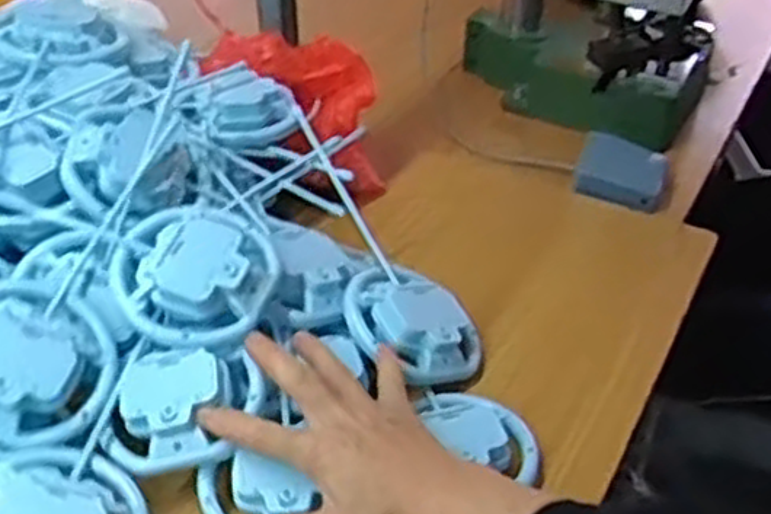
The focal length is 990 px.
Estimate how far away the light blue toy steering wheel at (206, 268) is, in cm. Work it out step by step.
Endpoints: (109, 271), (281, 271)
Physical span: about 10.9 cm
Span in the image = 281 - 109 = 172 px
Distance from the camera = focal length * physical span / span in the image = 990 * 10.9 / 172 = 62.7 cm
